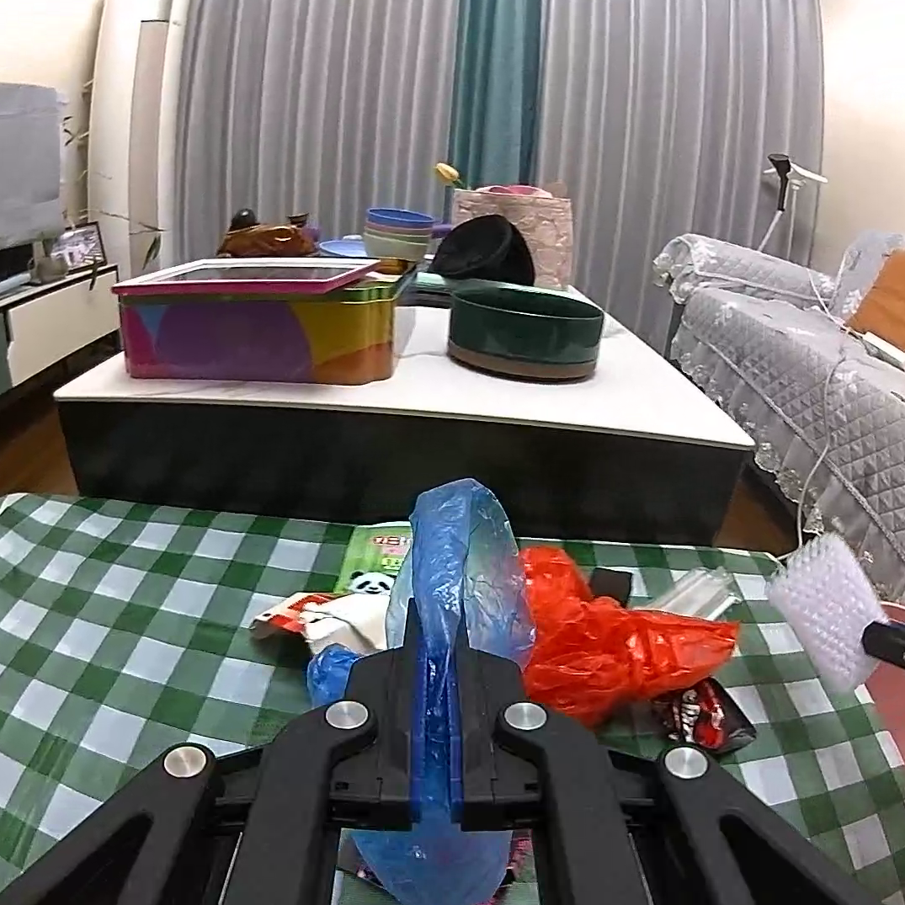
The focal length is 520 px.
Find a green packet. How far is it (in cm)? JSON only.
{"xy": [378, 548], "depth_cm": 36.8}
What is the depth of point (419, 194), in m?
1.882
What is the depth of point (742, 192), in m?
1.761
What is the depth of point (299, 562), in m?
0.358
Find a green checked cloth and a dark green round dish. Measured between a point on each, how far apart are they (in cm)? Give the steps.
Green checked cloth: at (83, 643), depth ≈ 26.5 cm
Dark green round dish: at (523, 332), depth ≈ 40.4 cm
Offset in the image plane ≈ 37.3 cm
Depth offset = 40.4 - 26.5 = 13.9 cm
Distance = √(offset in the image plane² + depth offset²) = √(37.3² + 13.9²) = 39.8 cm
